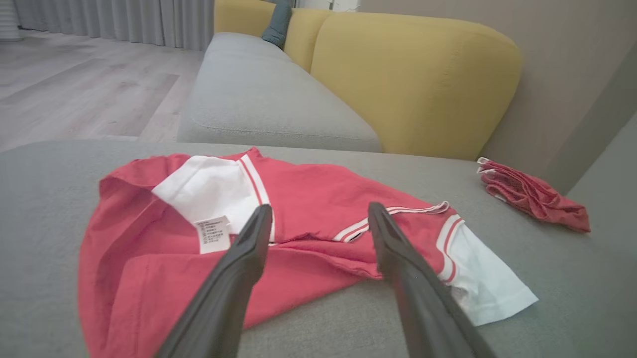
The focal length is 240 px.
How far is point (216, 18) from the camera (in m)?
2.293
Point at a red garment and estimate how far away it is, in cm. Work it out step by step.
Location: (520, 189)
Edge pixels: (525, 212), (542, 180)
Apparent span = sqrt((542 - 525)^2 + (212 - 180)^2) = 36 px
Real span: about 6.0 cm
Distance = focal length * real span / apparent span = 240 * 6.0 / 36 = 40.0 cm
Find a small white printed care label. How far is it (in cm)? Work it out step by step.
Location: (213, 226)
Edge pixels: (210, 219), (217, 251)
Apparent span = sqrt((217 - 210)^2 + (251 - 219)^2) = 33 px
Real span: about 3.0 cm
Distance = focal length * real span / apparent span = 240 * 3.0 / 33 = 21.8 cm
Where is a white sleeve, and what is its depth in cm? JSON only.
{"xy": [491, 295], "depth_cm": 25.0}
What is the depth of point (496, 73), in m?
0.621
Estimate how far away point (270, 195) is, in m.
0.295
